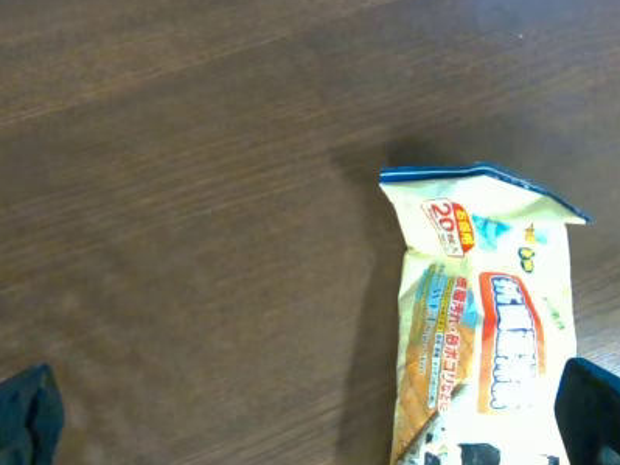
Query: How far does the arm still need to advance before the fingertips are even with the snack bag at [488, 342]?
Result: 159 mm
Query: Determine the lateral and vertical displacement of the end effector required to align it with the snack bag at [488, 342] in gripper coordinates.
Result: Right: 103 mm, then down: 125 mm
